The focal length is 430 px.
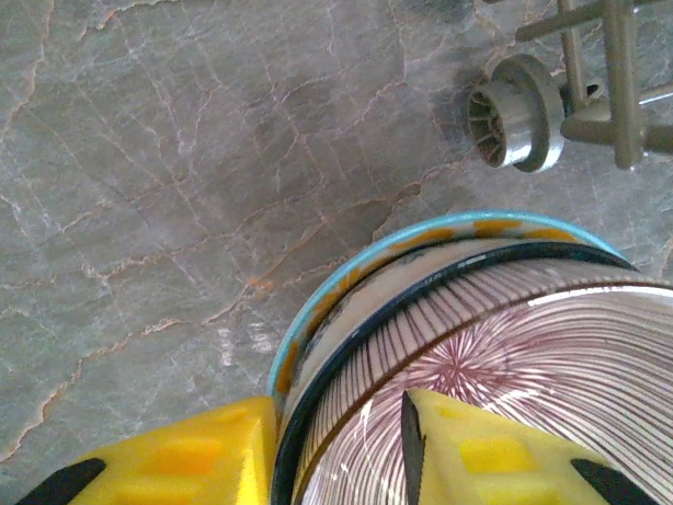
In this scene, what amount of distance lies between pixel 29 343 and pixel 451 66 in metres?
0.186

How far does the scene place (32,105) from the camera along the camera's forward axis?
0.138 m

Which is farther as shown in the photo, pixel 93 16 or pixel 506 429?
pixel 93 16

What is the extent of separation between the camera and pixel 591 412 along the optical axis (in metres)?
0.133

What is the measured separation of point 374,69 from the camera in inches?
5.70

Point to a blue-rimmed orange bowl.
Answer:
(352,268)

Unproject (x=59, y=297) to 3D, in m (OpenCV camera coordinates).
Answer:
(-0.103, 0.017, 0.159)

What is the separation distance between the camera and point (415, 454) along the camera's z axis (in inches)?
2.94

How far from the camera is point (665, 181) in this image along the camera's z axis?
168mm

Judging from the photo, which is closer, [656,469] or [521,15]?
[656,469]

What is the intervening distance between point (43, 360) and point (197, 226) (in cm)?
8.3

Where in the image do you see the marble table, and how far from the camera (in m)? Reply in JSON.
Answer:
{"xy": [156, 153], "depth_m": 0.146}

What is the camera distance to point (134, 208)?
0.496 ft

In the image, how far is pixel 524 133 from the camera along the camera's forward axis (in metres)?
0.122

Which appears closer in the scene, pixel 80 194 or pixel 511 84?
pixel 511 84

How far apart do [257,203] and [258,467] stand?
3.98 inches

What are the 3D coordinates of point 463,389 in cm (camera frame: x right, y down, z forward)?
(4.1, 4.4, 13.8)

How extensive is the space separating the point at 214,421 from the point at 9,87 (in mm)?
131

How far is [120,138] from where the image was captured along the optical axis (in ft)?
0.471
